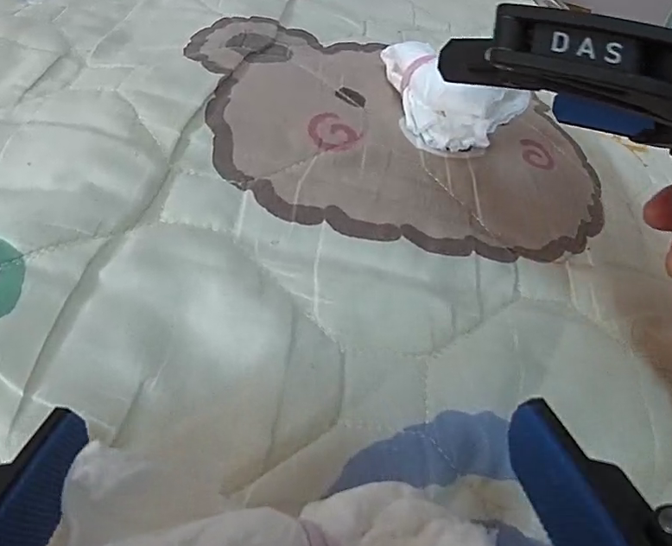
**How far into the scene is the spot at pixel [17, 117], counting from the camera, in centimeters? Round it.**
19 cm

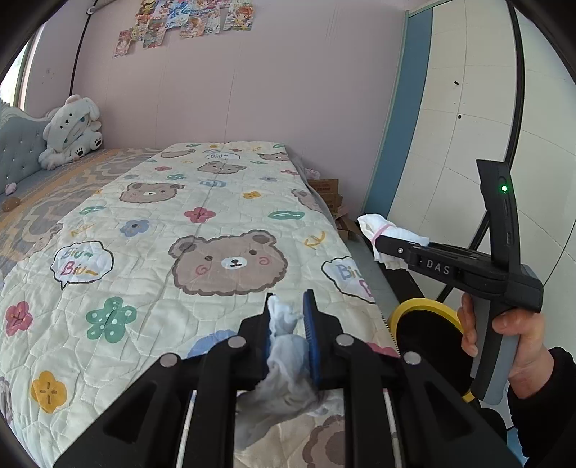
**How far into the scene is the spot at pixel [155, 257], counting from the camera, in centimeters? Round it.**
37 cm

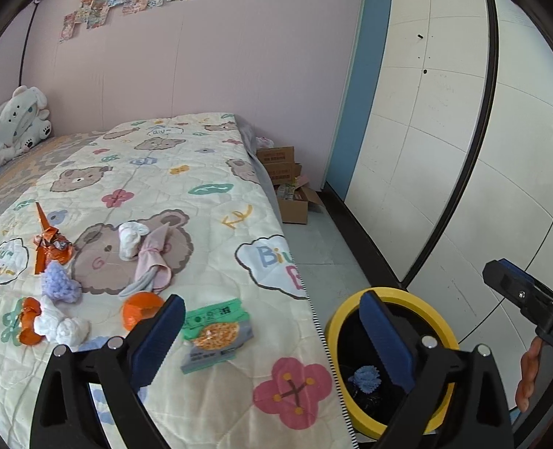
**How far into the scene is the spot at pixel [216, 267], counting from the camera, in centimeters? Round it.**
31 cm

